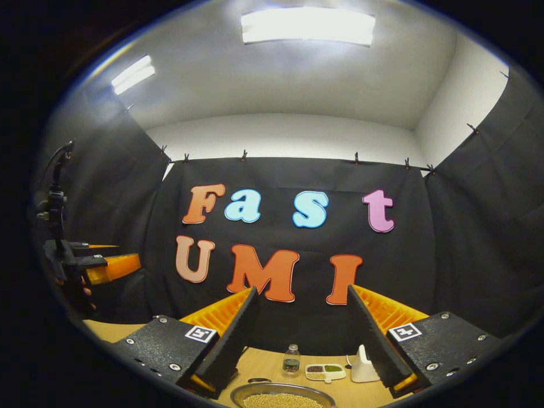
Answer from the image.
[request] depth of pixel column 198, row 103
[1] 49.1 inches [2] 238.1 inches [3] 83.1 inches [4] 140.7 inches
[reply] 3
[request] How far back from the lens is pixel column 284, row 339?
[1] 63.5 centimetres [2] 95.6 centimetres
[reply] 1
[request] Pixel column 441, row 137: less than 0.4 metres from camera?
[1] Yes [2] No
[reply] 2
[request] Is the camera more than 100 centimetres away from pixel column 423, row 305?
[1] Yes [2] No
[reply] 2
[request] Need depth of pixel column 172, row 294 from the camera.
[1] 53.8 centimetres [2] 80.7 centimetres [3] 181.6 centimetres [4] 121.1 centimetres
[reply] 2
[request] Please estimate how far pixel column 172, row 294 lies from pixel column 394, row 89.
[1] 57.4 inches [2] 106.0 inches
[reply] 2
